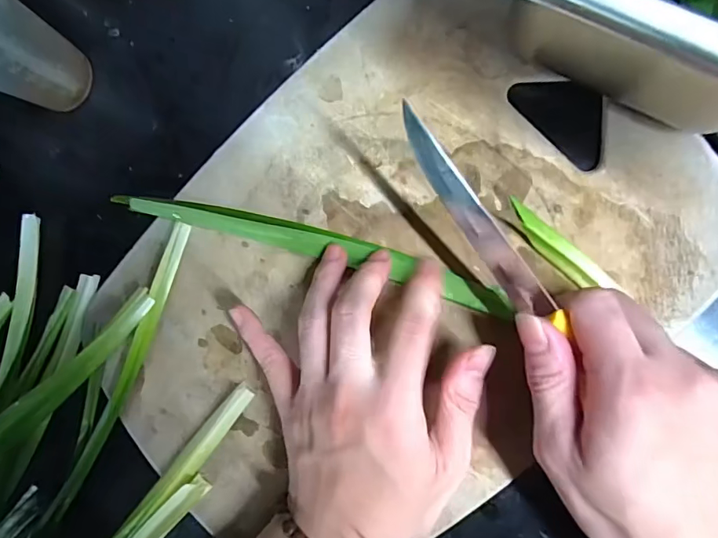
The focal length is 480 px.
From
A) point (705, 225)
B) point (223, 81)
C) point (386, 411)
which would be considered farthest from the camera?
point (223, 81)

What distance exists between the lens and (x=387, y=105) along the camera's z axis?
27.1cm

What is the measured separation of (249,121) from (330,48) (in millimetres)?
62

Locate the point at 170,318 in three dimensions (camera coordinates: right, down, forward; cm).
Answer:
(-11.3, 2.9, 28.1)

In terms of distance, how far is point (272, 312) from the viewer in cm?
27.6

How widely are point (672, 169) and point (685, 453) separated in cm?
14.1

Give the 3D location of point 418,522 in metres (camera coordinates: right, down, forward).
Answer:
(0.027, 0.116, 0.226)

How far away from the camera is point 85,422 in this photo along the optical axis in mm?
287

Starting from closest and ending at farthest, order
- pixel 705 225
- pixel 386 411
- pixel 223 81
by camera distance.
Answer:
pixel 386 411 < pixel 705 225 < pixel 223 81

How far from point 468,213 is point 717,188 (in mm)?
132

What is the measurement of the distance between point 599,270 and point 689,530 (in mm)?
118

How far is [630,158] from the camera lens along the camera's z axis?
26.0cm

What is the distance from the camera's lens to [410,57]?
0.886ft

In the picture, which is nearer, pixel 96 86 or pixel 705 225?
pixel 705 225

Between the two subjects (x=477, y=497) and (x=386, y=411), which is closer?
(x=386, y=411)

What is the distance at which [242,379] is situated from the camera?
0.280m

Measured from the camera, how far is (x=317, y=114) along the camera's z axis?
0.903ft

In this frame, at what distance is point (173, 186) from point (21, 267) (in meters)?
0.109

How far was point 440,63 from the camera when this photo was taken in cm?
26.9

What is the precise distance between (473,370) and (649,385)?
6.9 cm

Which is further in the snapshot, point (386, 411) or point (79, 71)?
point (79, 71)

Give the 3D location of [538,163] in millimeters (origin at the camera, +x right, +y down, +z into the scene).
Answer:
(93, -56, 265)

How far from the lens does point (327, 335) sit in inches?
9.27
